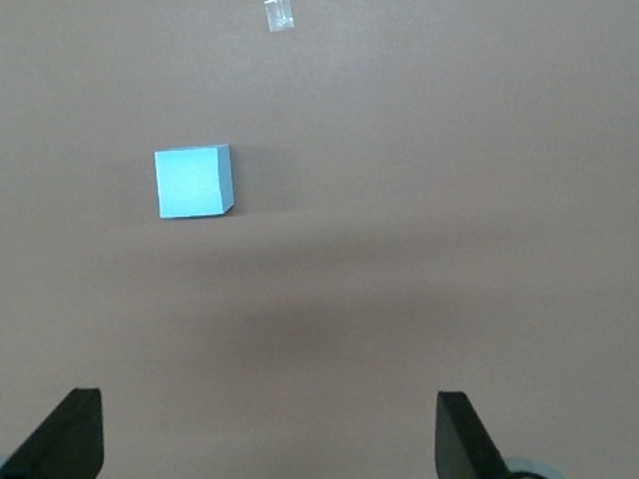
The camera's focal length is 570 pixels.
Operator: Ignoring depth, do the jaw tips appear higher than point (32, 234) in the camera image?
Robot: no
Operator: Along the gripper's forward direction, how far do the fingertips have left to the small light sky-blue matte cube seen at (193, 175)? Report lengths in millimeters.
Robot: 346 millimeters
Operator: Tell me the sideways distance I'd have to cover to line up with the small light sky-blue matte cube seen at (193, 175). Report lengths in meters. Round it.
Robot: left by 0.09 meters
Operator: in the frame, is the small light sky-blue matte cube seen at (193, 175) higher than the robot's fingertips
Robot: yes
